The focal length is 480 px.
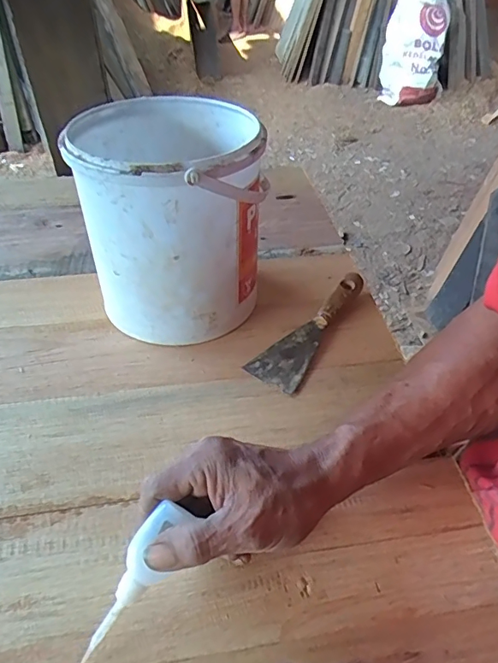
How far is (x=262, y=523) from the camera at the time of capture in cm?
29.1

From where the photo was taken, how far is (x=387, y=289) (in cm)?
197.8

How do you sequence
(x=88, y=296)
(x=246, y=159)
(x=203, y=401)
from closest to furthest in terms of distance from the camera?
(x=246, y=159), (x=203, y=401), (x=88, y=296)

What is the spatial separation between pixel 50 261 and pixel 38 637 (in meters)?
0.437

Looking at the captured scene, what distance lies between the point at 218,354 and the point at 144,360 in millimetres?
75

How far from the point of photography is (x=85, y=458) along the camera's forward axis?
402 millimetres

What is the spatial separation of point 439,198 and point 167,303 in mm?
2522

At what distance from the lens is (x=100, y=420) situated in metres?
0.429

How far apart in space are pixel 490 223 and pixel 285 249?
122.4 cm

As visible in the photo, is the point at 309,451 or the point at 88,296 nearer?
the point at 309,451

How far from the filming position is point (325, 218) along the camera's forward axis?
715 millimetres

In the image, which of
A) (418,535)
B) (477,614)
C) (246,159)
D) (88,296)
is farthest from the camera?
(88,296)

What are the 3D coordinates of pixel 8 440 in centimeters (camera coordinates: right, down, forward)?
(-20.8, 9.4, 41.3)

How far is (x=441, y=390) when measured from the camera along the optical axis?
0.357 meters

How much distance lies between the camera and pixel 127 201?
1.277 feet

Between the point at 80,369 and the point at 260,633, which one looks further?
the point at 80,369

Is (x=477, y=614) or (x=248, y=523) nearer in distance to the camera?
(x=248, y=523)

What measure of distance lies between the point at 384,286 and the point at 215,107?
5.331 feet

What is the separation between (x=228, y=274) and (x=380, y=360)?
0.177 metres

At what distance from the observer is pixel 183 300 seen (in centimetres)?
45.9

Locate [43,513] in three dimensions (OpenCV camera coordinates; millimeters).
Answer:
(-158, 139, 367)

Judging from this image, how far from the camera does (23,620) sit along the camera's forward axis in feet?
1.029

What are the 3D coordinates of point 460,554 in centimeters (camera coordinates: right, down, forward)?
(15.4, 16.3, 34.9)
